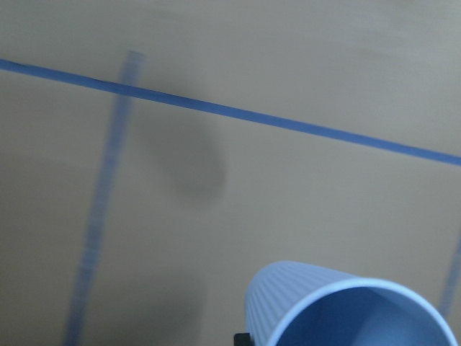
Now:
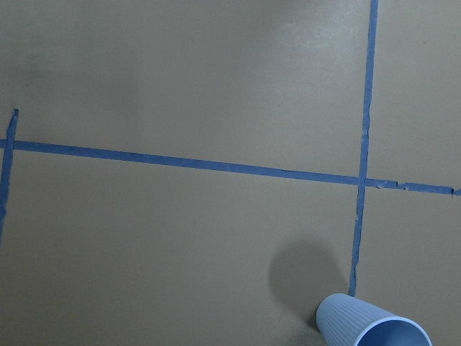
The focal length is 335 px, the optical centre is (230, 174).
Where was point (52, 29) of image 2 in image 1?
out of view
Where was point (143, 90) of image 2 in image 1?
[270, 42]
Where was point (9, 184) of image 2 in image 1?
[122, 133]
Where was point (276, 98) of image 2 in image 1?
[413, 64]
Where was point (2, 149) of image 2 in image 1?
[118, 94]
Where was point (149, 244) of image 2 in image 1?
[259, 211]
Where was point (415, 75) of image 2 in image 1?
out of view
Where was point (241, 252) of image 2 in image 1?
[352, 229]
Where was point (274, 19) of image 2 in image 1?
out of view
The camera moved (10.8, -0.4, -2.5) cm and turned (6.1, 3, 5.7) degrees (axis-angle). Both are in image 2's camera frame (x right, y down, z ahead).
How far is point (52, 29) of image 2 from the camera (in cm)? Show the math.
Same point in image 1: out of view, so can't triangulate
Depth by eye ≈ 36.1 cm
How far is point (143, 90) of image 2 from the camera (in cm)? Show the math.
Same point in image 1: (270, 42)
Lens distortion: small
Corrected for the turn = (270, 42) rotated by (-6.1, -3, -5.7) degrees = (240, 80)
Parallax in x = 240 − 143 = 97 px
Pixels from centre = 240 − 230 = 10 px
Depth = (focal length × move right − pixels from centre × move ahead) ÷ parallax = (335 × 10.8 − 10 × (-2.5)) ÷ 97 = (3618 − (-25)) ÷ 97 = 3643 ÷ 97 = 37.6 cm
